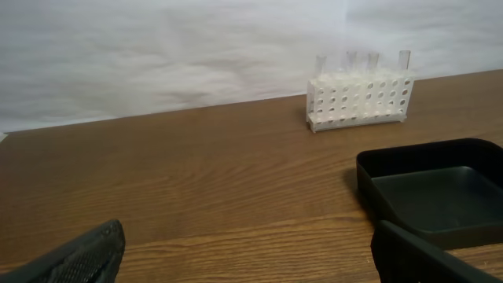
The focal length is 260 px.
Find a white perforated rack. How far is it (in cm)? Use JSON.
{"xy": [357, 97], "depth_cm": 44.3}
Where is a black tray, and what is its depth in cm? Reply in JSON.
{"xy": [430, 184], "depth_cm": 33.0}
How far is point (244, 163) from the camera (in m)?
0.412
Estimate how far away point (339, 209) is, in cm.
31.3
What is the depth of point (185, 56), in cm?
56.5
